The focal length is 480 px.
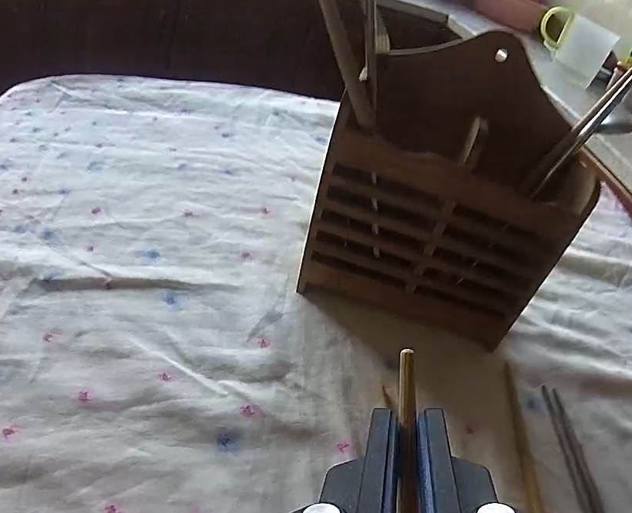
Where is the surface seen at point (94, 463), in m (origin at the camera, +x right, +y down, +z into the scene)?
(-0.114, 0.096, 0.202)

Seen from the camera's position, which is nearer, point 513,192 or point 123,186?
point 513,192

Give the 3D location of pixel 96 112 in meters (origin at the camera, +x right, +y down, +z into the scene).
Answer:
(-0.235, -0.152, 0.450)

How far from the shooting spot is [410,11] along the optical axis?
118.6 centimetres

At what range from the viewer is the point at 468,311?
304mm

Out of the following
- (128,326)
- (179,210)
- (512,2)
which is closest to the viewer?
(128,326)

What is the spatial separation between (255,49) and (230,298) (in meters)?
1.096

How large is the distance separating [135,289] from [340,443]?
15.9 centimetres

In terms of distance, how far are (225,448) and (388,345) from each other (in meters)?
0.127

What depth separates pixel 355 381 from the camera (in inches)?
10.82

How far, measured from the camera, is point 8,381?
22.1 centimetres

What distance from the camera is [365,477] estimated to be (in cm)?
8.8

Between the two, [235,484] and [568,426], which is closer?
[235,484]

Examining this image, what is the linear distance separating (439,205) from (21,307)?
0.862 feet

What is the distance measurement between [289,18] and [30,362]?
3.845ft

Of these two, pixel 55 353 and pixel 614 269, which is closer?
pixel 55 353

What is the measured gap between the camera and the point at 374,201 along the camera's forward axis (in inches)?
10.67

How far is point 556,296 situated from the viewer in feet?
1.252

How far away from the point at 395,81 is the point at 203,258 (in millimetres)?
172

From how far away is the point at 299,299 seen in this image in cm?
31.6

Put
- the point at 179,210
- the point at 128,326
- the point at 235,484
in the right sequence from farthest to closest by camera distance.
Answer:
the point at 179,210
the point at 128,326
the point at 235,484

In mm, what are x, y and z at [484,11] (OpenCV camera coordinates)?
(561, -907, 1493)

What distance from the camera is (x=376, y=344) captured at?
30.0cm
